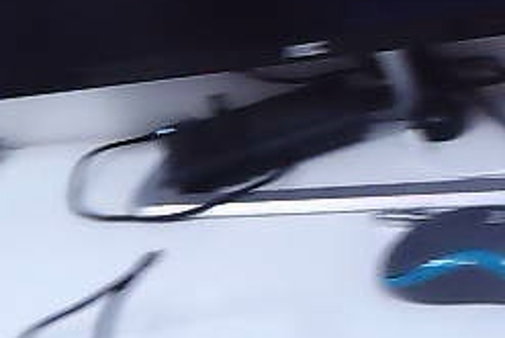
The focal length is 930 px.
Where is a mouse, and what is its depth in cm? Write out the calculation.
Pixel: (469, 252)
Opposite edges: (477, 301), (479, 207)
Span in pixels = sqrt((479 - 477)^2 + (301 - 207)^2) = 94 px
Real span: about 5.0 cm
Distance from the camera = focal length * real span / span in pixels = 930 * 5.0 / 94 = 49.5 cm
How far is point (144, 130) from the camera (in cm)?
78.3
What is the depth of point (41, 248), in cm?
64.8
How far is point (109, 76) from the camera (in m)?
0.655
